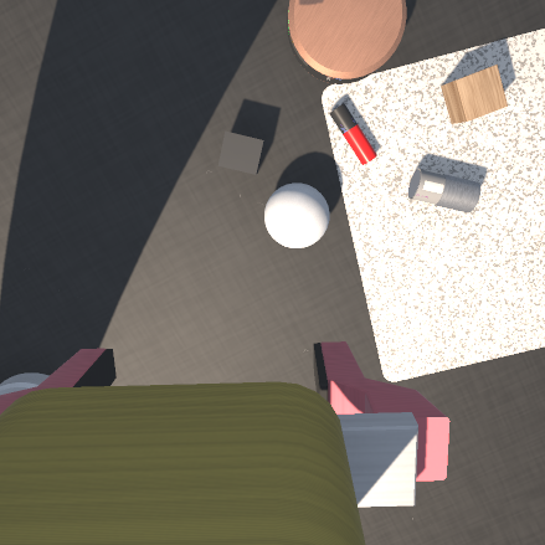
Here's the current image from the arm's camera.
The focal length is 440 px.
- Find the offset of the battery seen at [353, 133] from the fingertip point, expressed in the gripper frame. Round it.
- 8 centimeters to the right, 8 centimeters up, 22 centimeters forward
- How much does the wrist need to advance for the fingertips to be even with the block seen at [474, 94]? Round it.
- 21 centimeters
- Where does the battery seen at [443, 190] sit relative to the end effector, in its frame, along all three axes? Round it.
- 15 centimeters to the right, 4 centimeters up, 21 centimeters forward
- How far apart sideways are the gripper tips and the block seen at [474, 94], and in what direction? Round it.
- 17 centimeters to the right
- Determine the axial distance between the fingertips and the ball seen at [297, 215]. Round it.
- 19 centimeters
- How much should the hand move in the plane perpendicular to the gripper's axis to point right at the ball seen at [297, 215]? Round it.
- 3 centimeters to the right, 2 centimeters up
